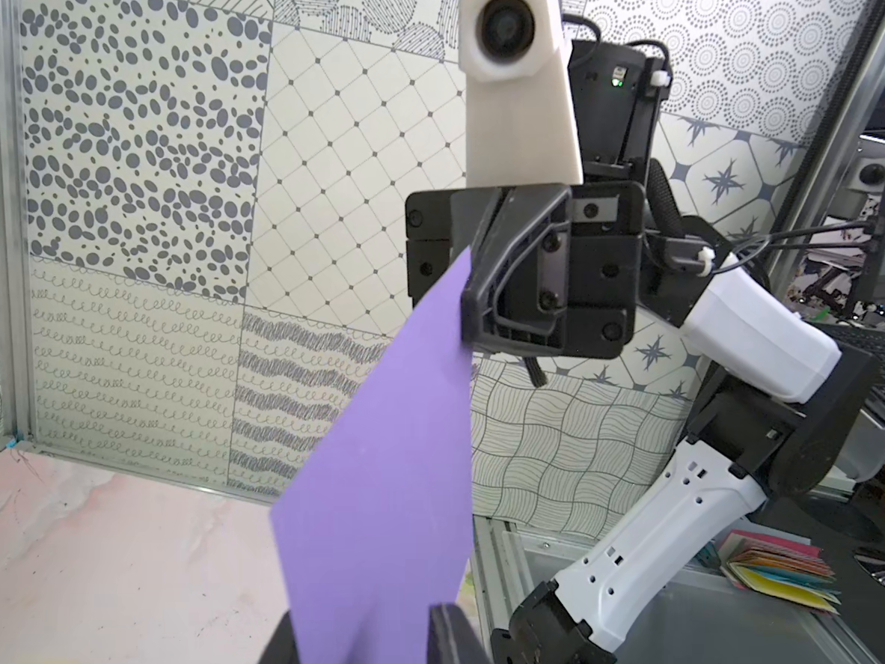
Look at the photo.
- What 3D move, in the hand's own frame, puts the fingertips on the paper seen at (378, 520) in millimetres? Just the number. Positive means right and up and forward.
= (+1, +14, +13)
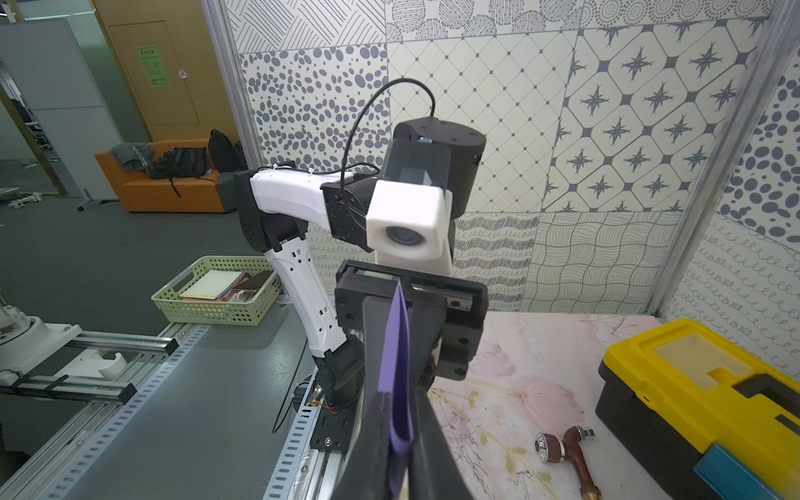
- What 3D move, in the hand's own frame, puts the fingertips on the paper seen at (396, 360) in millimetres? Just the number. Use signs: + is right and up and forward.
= (+0, +13, +6)
